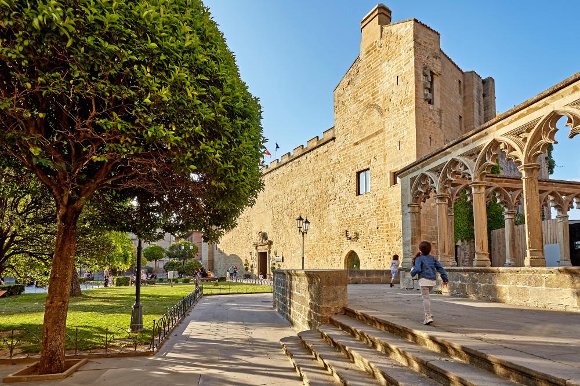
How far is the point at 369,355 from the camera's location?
4199 millimetres

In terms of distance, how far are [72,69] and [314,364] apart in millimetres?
4685

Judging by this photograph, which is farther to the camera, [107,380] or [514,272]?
[514,272]

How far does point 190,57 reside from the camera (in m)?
5.00

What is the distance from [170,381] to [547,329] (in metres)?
4.49

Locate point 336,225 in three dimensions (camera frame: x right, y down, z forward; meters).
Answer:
(2.69, 1.91, 22.00)

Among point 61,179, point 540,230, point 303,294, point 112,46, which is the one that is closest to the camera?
point 112,46

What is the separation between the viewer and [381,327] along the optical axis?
499 cm

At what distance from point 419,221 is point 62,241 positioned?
8.77 meters

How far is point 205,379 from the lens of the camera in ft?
15.9

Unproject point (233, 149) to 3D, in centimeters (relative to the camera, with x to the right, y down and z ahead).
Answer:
(-86, -67, 575)

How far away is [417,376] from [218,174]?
3.76 m

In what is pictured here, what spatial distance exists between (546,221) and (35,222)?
671 inches

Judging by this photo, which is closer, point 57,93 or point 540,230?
point 57,93

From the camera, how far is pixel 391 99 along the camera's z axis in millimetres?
18156

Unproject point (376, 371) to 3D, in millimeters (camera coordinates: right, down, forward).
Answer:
(858, 1770, 3736)

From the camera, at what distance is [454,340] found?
3617 mm

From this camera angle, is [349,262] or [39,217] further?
[349,262]

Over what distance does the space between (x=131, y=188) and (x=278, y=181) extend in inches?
907

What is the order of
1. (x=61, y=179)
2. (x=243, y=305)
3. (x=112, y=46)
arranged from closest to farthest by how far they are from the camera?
(x=112, y=46) < (x=61, y=179) < (x=243, y=305)

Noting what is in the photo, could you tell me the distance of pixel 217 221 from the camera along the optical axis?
7.29 meters

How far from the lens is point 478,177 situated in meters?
8.20

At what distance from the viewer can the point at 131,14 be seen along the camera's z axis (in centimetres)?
451
